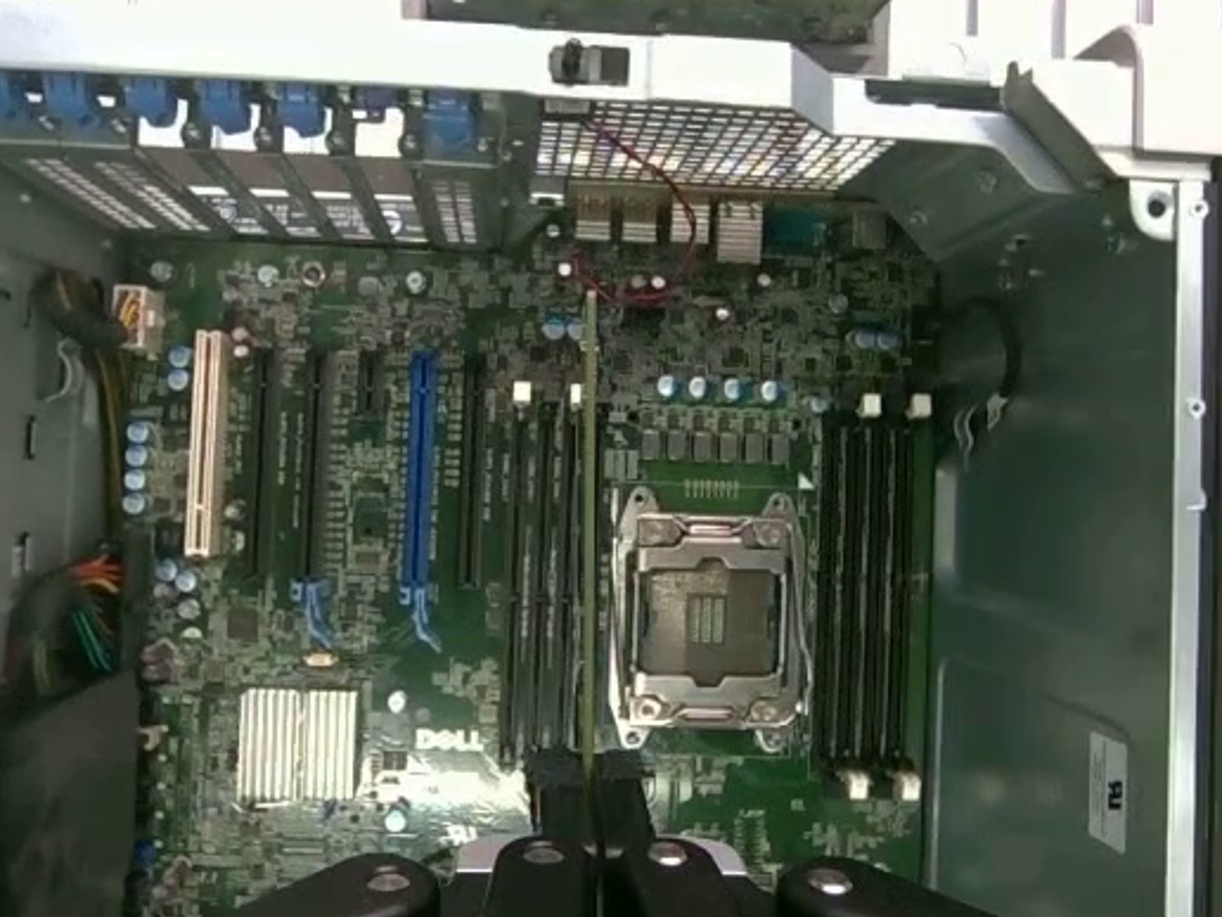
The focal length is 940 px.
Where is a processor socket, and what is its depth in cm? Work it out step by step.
Location: (709, 636)
Endpoints: (706, 725), (709, 516)
Apparent span = sqrt((709 - 706)**2 + (725 - 516)**2) = 209 px
Physical span ~ 8.2 cm
Depth = focal length * physical span / apparent span = 940 * 8.2 / 209 = 36.9 cm
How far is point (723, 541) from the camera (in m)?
0.369
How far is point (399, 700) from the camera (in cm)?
36.5
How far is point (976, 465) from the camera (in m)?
0.354
